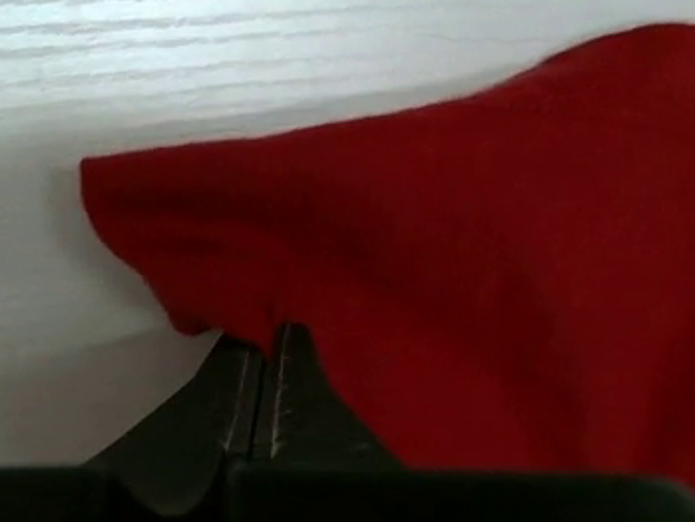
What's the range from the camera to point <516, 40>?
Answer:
6.7 inches
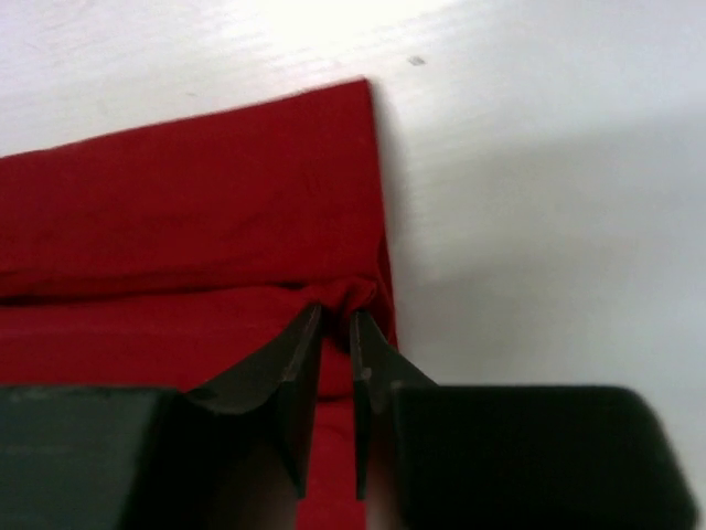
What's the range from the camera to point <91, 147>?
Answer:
7.0 inches
